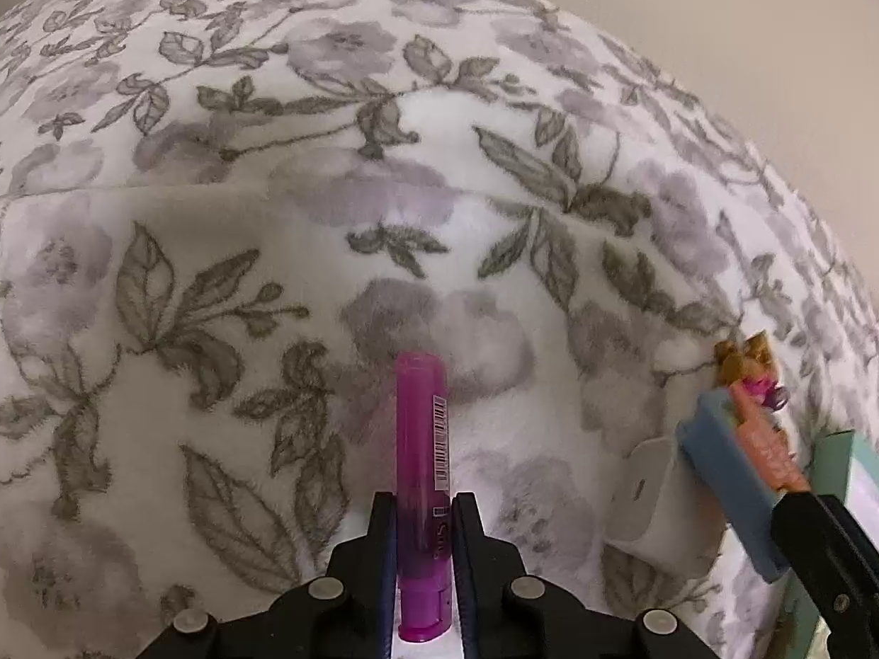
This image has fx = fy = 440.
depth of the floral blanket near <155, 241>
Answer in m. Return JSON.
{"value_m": 0.14}
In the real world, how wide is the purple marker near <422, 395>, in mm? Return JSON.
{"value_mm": 14}
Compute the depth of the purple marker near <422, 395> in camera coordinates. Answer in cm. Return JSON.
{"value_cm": 12}
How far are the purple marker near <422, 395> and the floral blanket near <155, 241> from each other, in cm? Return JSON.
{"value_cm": 12}
